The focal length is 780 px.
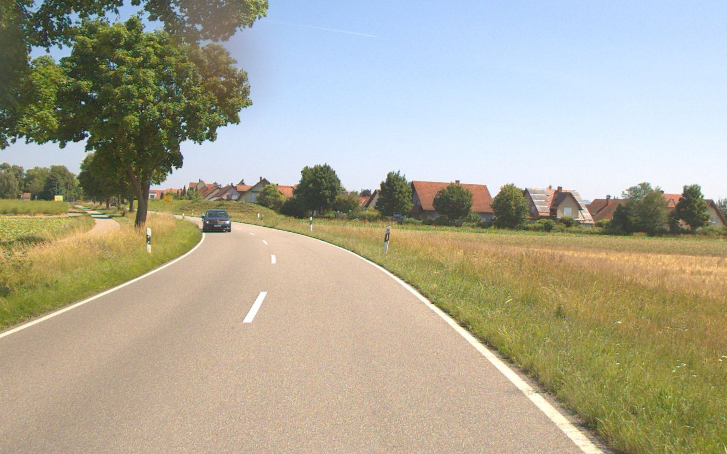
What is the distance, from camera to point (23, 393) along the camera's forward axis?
6552 mm

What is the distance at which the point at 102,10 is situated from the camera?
1404 centimetres

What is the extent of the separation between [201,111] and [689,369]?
31.3 meters

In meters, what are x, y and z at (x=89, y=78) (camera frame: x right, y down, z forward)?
(-12.93, -6.64, 36.38)

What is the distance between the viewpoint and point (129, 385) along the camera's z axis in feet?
22.5

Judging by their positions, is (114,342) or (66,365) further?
(114,342)

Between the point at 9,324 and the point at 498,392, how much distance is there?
6.81 meters

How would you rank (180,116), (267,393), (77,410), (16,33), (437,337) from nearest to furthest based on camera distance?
(77,410), (267,393), (437,337), (16,33), (180,116)

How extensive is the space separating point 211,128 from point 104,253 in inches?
710

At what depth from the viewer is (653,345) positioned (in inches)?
329

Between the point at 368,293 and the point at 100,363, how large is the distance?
284 inches

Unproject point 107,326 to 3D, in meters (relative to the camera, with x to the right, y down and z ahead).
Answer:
(-3.38, 1.25, 10.27)

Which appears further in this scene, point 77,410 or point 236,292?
point 236,292

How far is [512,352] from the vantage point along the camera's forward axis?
8.33 metres

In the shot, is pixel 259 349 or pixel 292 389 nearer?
pixel 292 389

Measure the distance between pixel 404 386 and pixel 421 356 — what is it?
142cm

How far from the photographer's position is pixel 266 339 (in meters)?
9.27

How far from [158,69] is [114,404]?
33859 mm

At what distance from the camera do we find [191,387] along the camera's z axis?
6.70m

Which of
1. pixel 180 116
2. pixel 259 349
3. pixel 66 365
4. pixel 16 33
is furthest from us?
pixel 180 116

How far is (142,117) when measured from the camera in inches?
1386

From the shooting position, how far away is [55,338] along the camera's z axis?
30.6 ft

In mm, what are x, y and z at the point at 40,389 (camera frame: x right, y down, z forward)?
(-2768, 1329, 6671)
